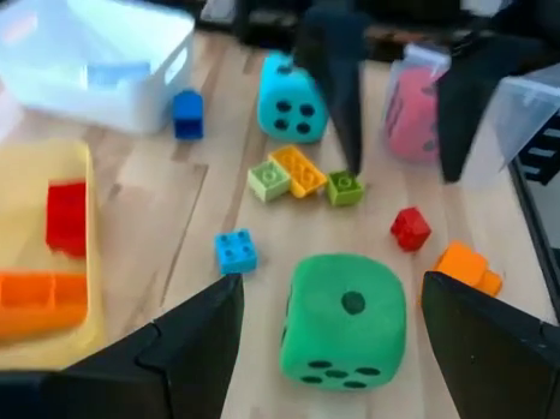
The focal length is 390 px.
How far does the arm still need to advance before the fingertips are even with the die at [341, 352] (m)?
0.107m
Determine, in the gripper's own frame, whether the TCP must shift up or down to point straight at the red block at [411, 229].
down
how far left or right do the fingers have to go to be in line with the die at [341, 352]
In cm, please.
right by 1.5cm
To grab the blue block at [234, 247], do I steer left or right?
left
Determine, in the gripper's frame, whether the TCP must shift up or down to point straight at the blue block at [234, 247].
down
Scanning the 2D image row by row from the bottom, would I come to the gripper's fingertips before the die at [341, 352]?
no
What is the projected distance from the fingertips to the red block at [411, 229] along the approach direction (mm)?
253mm
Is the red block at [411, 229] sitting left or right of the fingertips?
right
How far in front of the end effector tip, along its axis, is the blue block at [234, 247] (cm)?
22.1cm
